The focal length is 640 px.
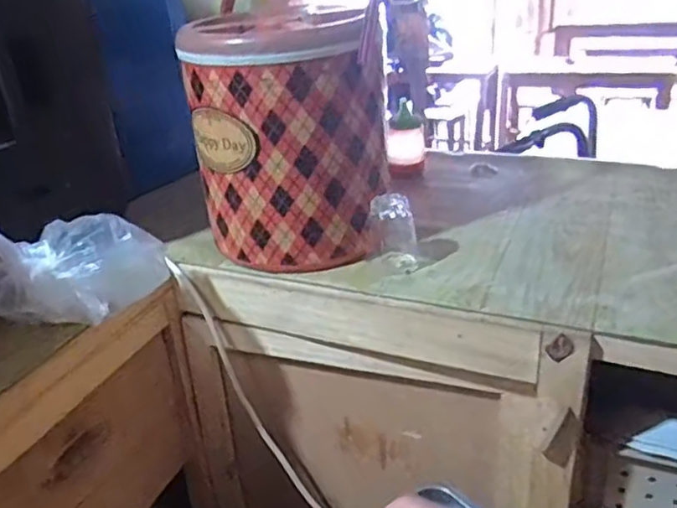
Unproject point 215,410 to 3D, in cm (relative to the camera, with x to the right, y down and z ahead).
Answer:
(-20.4, 25.9, 105.8)

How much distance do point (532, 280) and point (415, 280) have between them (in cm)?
15.2

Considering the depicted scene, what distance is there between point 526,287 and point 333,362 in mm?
285

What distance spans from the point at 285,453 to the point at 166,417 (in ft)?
0.659

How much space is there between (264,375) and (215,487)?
264mm

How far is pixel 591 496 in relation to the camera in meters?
0.902

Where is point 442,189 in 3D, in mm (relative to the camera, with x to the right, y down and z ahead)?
(182, -112, 1136)

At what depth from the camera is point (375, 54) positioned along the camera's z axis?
82.8 cm

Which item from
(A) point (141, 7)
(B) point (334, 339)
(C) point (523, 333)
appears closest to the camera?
(C) point (523, 333)

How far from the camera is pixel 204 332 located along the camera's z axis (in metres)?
0.989

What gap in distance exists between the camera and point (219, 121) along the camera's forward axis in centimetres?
81.5

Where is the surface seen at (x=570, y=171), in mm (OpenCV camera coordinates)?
(415, -148, 1175)

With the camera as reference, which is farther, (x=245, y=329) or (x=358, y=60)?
(x=245, y=329)

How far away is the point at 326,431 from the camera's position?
996mm

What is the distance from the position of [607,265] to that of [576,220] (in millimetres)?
167

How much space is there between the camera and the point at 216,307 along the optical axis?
95.0 cm

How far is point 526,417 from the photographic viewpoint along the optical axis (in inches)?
31.94

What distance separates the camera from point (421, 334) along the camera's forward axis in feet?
2.692

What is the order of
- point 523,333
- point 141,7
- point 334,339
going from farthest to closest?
1. point 141,7
2. point 334,339
3. point 523,333

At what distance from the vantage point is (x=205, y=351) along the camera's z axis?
3.294ft

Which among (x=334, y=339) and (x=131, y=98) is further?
(x=131, y=98)

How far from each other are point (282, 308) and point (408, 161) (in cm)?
45.7

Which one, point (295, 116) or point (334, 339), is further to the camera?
point (334, 339)
